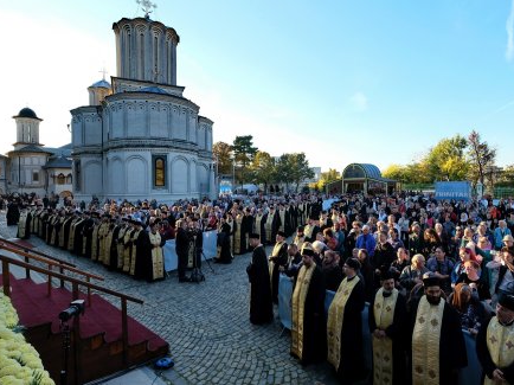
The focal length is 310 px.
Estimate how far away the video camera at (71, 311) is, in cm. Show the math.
Opposite edges: (58, 318), (85, 302)
Physical size ≈ 36.3 cm
Size in pixels = √((85 − 58)² + (318 − 302)²) = 31 px
Distance from the camera = focal length × physical size / size in pixels = 310 × 36.3 / 31 = 363.0 cm
